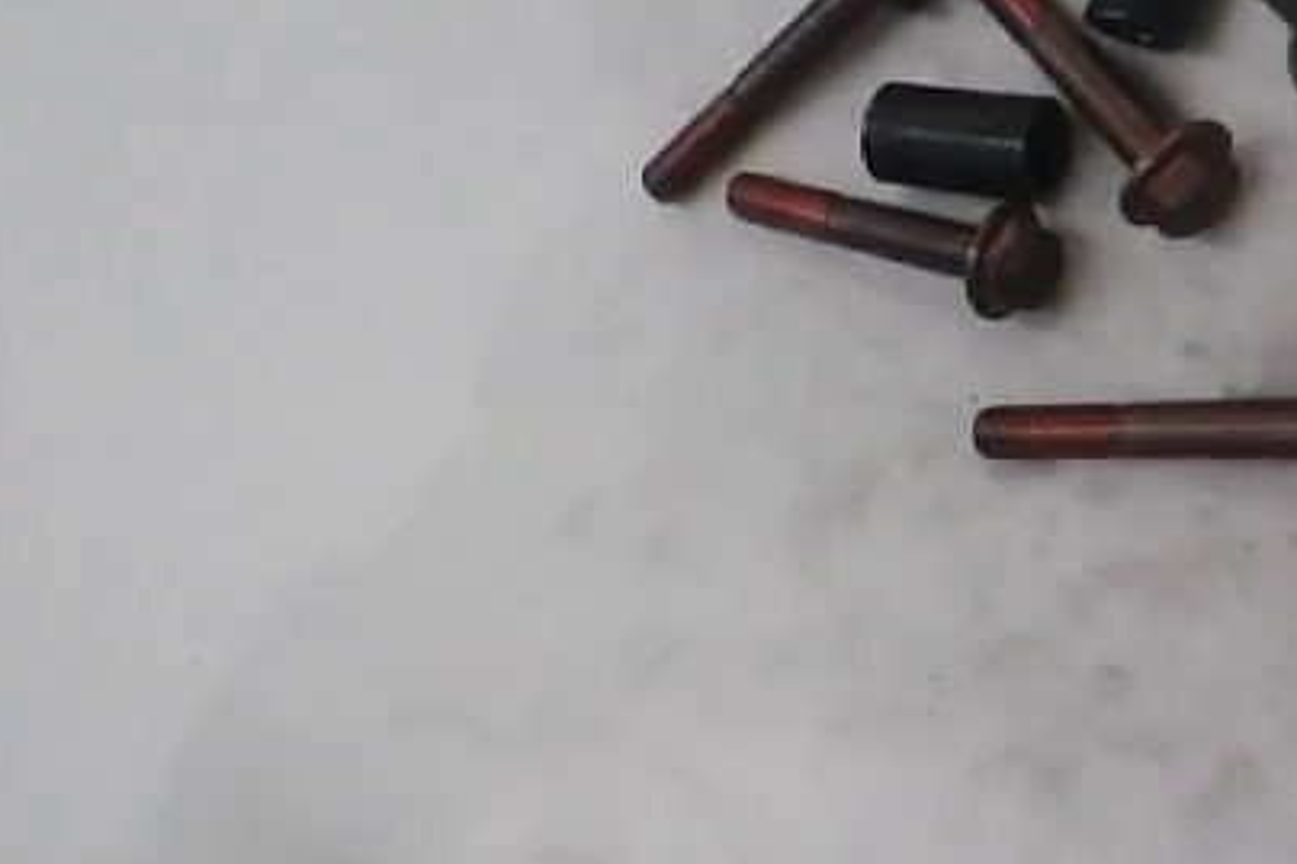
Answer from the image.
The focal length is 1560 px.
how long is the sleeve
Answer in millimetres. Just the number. 38
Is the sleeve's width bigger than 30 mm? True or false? false
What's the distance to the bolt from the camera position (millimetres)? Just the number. 256
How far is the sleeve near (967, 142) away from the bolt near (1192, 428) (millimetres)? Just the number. 64
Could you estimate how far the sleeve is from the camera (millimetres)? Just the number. 273
